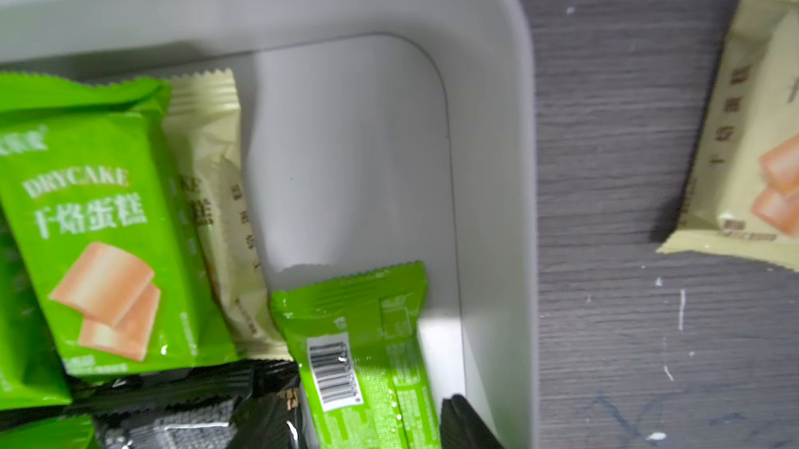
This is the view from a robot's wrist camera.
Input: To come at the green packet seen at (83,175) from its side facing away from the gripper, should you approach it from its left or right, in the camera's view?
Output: left
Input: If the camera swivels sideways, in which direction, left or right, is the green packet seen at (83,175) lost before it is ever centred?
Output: right
